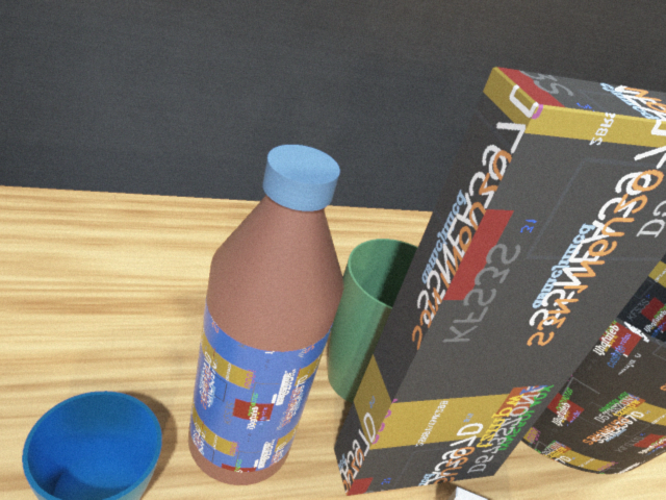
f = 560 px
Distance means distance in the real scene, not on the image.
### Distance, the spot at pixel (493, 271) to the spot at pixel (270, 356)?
11 cm

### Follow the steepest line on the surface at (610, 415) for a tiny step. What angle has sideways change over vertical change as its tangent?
9°

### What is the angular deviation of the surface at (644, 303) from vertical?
9°

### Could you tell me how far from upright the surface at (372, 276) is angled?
4°

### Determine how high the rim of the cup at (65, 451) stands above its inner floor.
4 cm

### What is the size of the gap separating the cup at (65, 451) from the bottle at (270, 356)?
2 cm

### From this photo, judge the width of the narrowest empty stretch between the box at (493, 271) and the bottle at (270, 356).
3 cm

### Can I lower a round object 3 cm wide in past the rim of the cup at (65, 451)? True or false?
true

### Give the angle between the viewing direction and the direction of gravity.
53°

